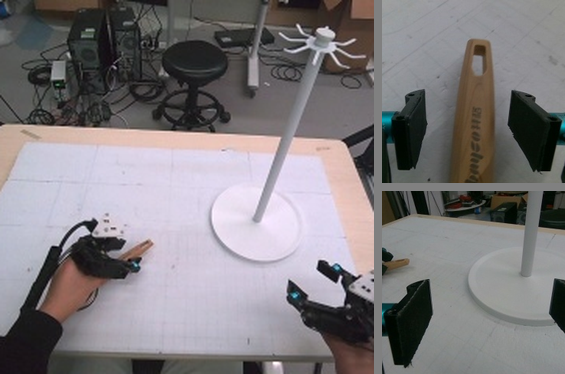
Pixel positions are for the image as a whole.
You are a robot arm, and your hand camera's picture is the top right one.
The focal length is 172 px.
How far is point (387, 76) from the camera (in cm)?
13.2
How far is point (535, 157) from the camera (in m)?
0.073
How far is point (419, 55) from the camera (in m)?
0.141
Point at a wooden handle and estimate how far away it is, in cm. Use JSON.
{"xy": [473, 118], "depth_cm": 9.6}
